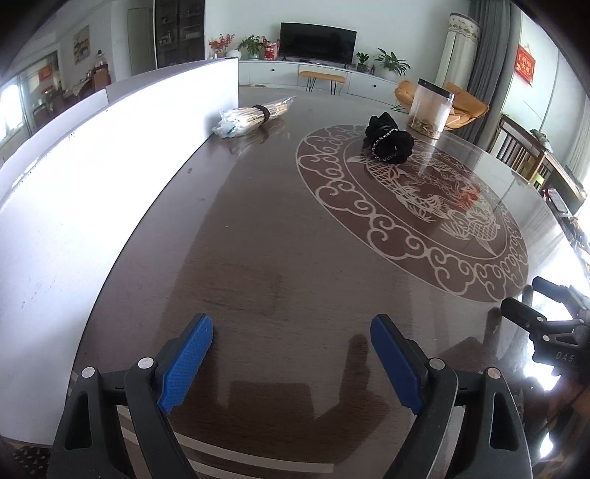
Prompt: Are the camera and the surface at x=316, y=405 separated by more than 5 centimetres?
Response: Yes

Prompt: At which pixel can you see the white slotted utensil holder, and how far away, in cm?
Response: Not in view

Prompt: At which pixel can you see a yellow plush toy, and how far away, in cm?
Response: No yellow plush toy visible

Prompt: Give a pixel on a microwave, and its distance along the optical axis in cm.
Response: No microwave in view

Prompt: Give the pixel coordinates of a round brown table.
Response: x=276, y=239

